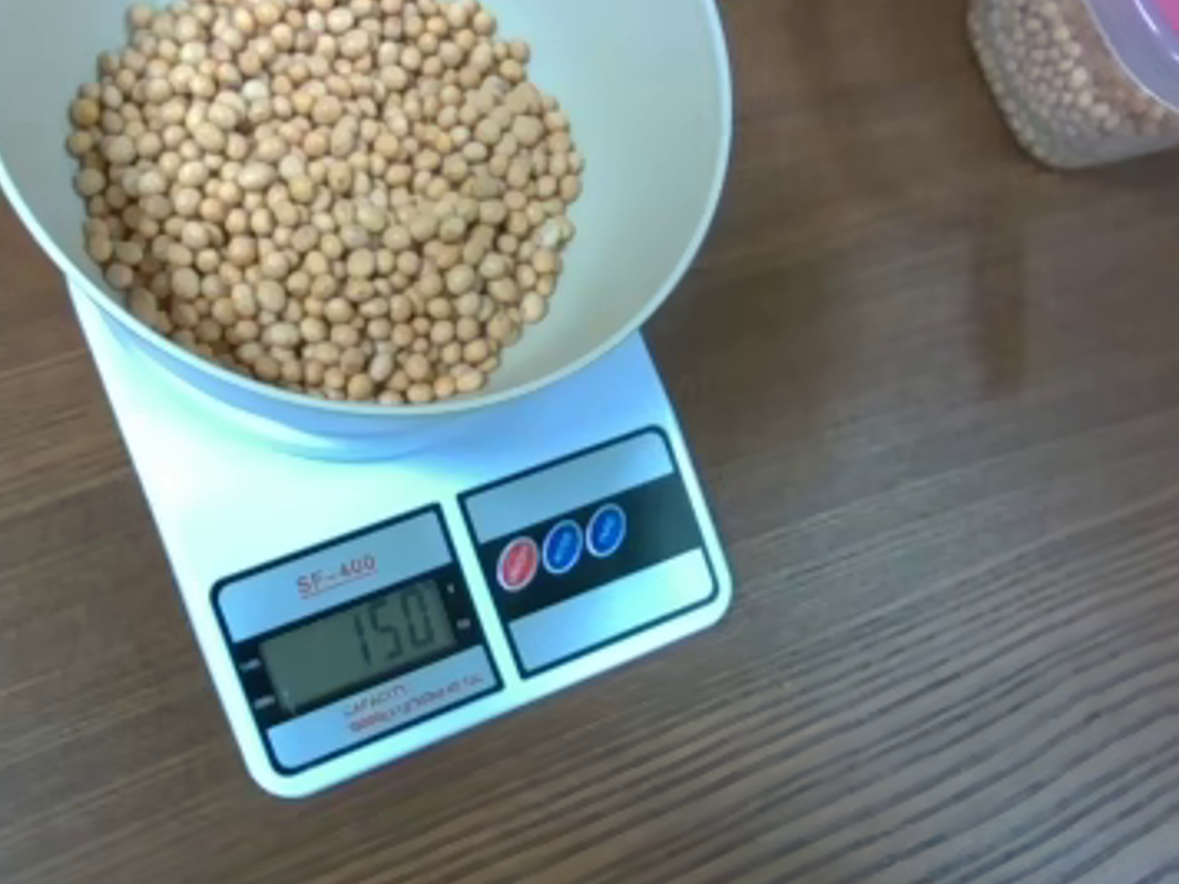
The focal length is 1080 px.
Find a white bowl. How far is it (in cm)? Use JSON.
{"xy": [624, 31], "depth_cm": 27.3}
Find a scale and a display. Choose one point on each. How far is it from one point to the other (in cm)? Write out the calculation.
Scale: pixel (425, 584), depth ≈ 30.0 cm
Display: pixel (332, 657), depth ≈ 29.3 cm
Offset in the image plane ≈ 3.2 cm
Depth offset = 30.0 - 29.3 = 0.7 cm
Distance = √(offset in the image plane² + depth offset²) = √(3.2² + 0.7²) = 3.3 cm
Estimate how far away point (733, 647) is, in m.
0.336
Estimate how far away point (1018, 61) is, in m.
0.371
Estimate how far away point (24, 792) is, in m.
0.287
